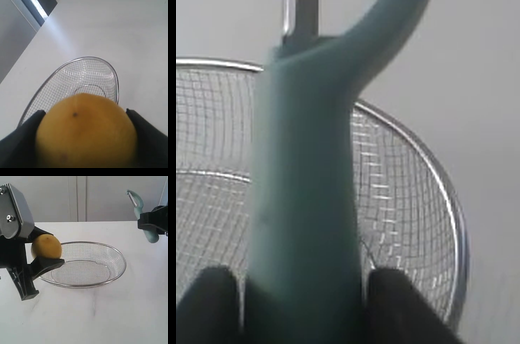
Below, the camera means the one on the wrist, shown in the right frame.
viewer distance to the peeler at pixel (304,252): 102 mm.
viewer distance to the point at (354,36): 119 mm.
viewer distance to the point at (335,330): 100 mm.
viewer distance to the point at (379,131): 364 mm.
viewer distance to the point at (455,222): 327 mm.
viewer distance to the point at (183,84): 421 mm.
